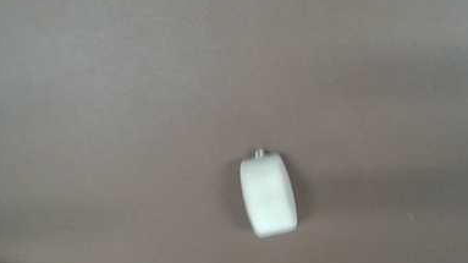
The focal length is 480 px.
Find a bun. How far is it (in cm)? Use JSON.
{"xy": [268, 196], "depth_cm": 36.0}
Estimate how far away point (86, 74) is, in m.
0.373
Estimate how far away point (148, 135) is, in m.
0.385
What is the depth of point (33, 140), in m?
0.388
